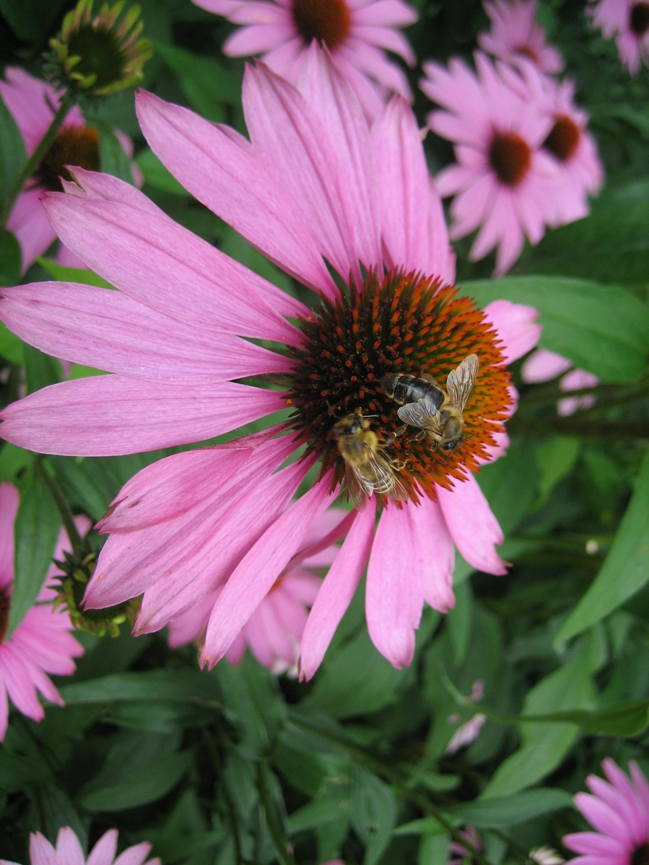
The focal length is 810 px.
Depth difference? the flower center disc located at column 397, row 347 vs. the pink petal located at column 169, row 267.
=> 2.5 centimetres
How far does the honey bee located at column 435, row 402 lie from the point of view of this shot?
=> 12.8 centimetres
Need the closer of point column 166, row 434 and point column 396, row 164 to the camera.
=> point column 166, row 434
